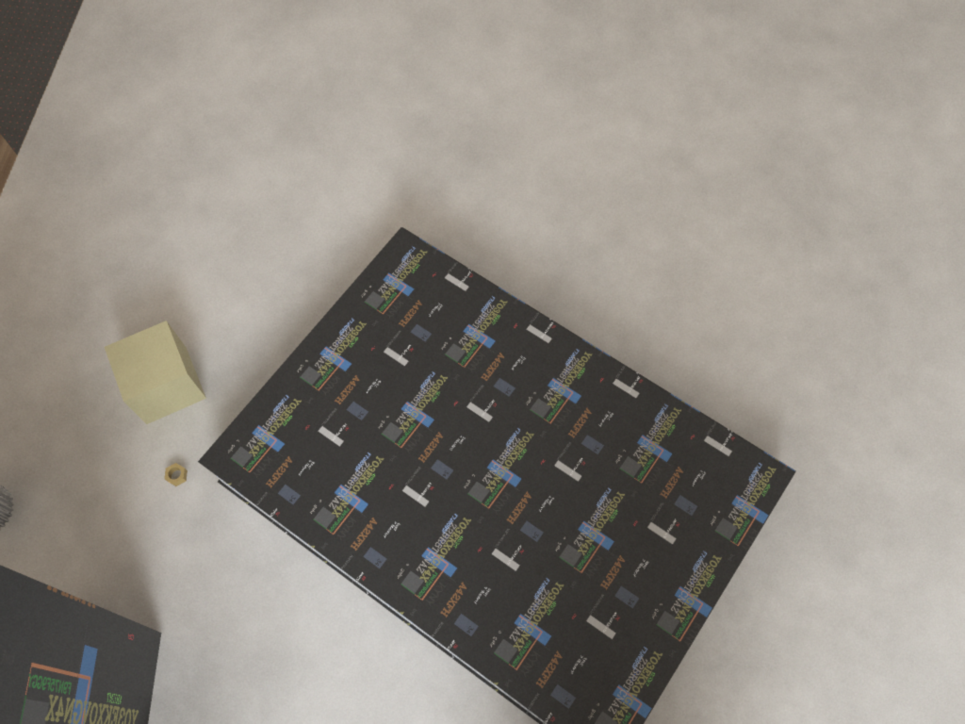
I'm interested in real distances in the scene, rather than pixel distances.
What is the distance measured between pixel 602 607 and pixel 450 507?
0.08 metres

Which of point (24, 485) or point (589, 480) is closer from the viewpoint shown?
point (589, 480)

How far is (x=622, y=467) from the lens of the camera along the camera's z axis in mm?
437

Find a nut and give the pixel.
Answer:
[173, 468]

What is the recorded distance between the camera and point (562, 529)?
1.398 feet

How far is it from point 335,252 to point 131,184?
13.1 centimetres

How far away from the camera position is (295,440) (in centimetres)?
44.6

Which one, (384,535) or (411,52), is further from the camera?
(411,52)

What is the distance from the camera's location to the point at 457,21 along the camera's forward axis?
0.59 meters

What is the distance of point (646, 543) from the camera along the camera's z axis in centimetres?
42.3

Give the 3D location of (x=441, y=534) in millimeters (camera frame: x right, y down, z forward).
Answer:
(-19, 79, 426)

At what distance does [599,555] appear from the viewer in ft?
1.38

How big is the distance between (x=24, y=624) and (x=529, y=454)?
220 mm

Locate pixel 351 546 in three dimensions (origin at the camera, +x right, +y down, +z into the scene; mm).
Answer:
(-60, 83, 425)

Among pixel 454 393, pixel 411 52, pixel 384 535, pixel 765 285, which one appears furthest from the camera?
pixel 411 52

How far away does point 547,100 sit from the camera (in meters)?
0.57

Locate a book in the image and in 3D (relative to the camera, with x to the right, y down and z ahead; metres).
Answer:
[501,486], at (0.009, 0.058, 0.435)

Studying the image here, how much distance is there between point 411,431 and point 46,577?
0.19 meters

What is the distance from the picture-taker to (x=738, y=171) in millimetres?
543
